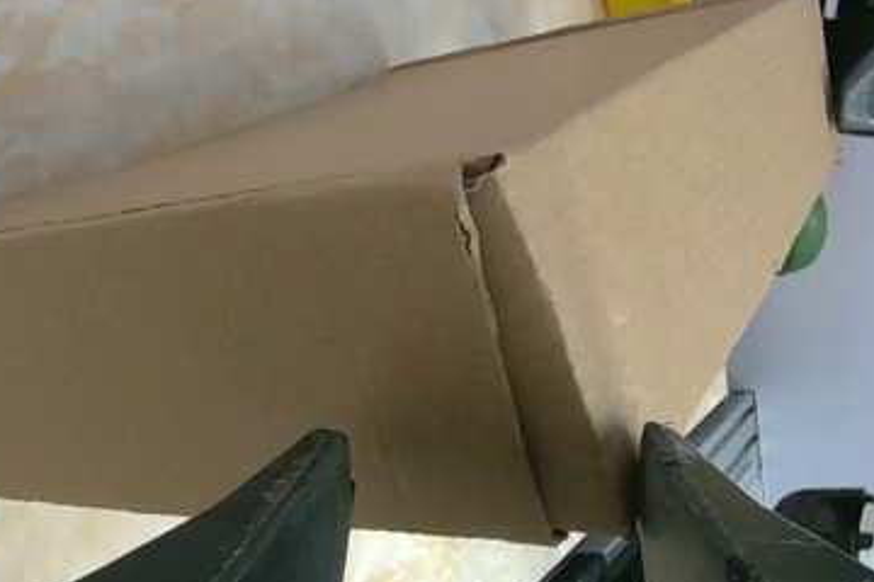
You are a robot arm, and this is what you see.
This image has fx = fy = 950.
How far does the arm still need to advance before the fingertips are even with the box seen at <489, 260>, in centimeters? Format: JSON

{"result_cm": 1.3}

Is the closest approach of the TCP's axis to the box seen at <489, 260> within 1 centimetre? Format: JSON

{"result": false}

